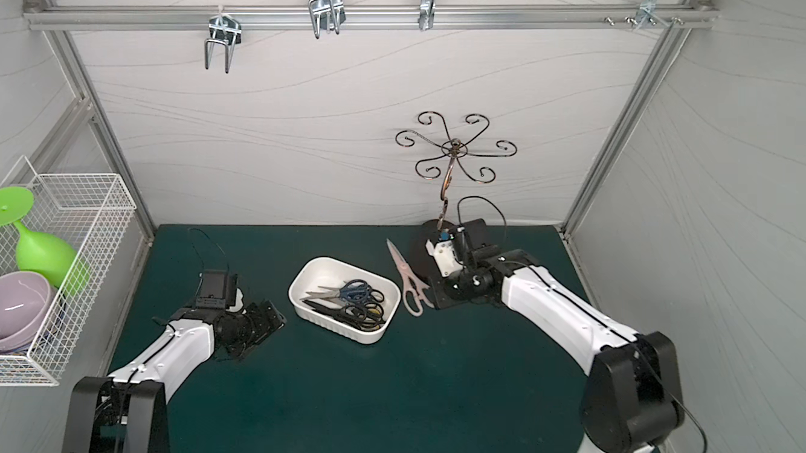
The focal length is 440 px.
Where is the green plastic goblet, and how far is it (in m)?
(58, 262), 0.641 m
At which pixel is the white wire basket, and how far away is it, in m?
(38, 264), 0.647 m
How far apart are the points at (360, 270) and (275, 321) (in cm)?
30.0
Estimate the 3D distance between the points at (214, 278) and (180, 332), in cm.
15.2
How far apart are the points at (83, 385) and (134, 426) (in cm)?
7.6
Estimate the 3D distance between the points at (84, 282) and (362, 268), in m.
0.597
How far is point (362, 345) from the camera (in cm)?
99.9
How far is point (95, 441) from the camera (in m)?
0.472
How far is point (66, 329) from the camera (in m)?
0.624
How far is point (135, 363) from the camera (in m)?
0.529
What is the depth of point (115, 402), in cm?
49.6
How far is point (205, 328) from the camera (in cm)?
63.9
